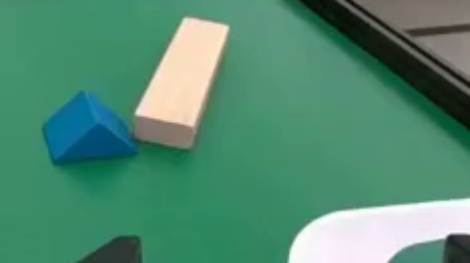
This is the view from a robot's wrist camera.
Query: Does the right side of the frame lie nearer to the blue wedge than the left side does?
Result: no
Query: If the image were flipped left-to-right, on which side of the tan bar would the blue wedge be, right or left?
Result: right
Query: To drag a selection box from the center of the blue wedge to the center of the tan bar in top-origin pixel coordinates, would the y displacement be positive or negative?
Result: negative
